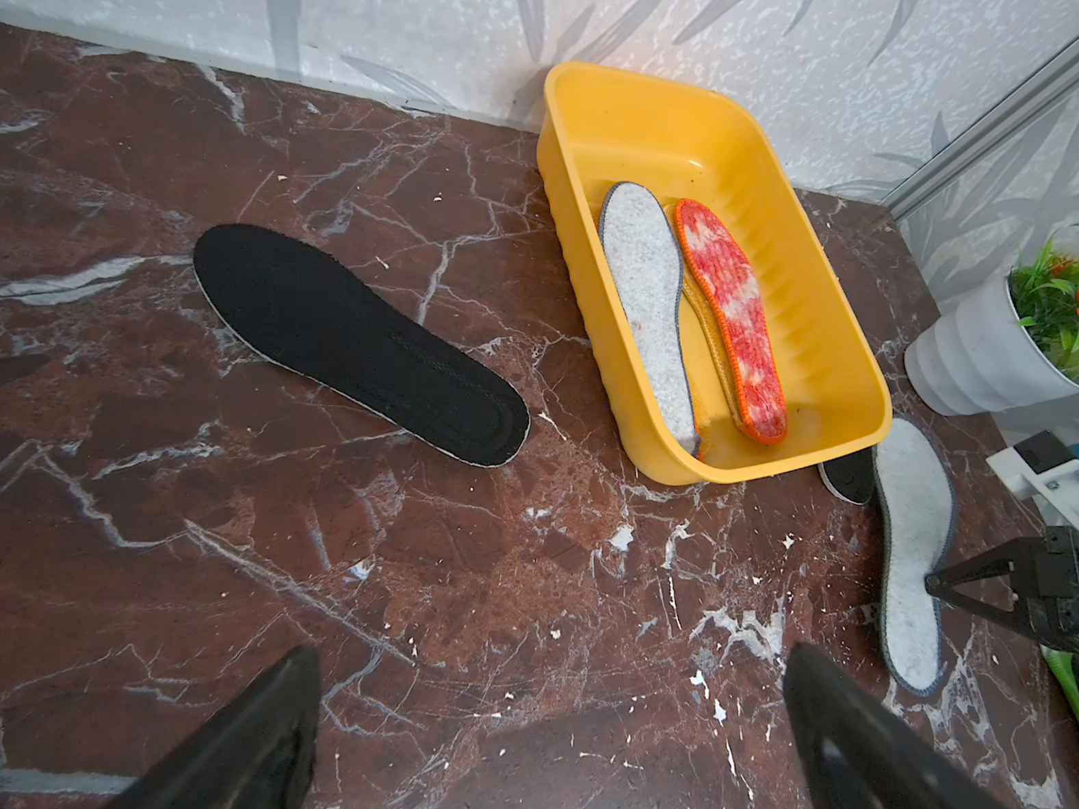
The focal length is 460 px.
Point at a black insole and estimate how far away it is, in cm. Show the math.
Location: (287, 298)
Endpoints: (196, 244), (522, 442)
Apparent size = √((522 − 196)² + (442 − 244)²) = 381 px
Actual size ≈ 23.6 cm
Distance from the camera = focal length × actual size / apparent size = 460 × 23.6 / 381 = 28.5 cm
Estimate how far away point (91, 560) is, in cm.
22.4
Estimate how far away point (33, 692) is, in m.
0.201
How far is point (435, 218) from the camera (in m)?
0.372
